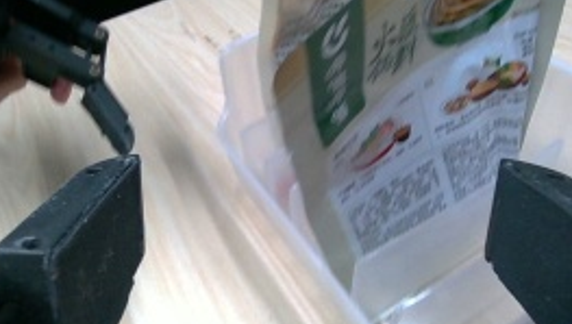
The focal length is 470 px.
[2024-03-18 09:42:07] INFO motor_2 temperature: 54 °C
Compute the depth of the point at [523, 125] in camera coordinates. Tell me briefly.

Estimated at 8.1 in.

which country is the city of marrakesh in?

marrakesh is in morocco.

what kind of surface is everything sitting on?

a light wood surface

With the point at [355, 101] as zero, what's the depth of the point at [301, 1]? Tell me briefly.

Roughly 1.5 in farther from the camera.

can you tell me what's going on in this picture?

a food package with green and beige printing stands in a clear plastic container, with dark gripper jaws on both sides and another dark gripper-like device at the upper left.

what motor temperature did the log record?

the log recorded a motor temperature of 54 °c.

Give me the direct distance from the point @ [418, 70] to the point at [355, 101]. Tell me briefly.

I'd say 1.1 in.

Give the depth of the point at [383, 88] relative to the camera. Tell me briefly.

About 6.7 in.

